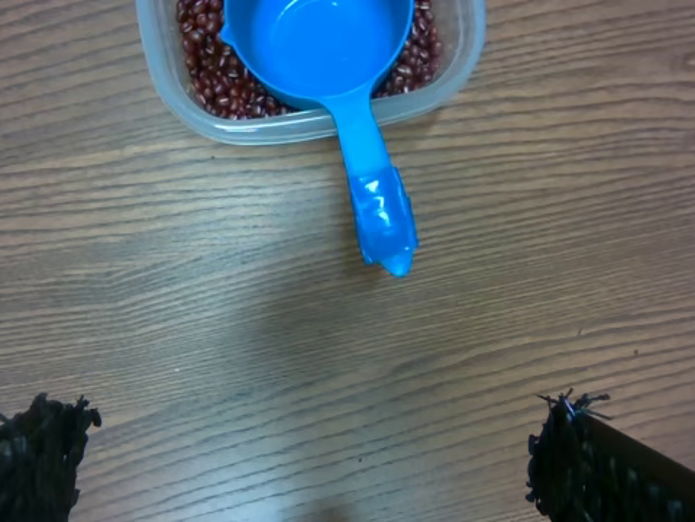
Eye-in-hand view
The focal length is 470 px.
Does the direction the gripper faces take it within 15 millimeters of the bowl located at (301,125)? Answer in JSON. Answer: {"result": false}
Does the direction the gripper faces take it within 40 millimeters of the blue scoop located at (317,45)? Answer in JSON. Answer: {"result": false}
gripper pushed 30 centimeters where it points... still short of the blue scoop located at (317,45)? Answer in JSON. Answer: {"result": false}
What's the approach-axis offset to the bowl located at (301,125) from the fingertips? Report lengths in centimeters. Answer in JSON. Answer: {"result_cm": 15.6}
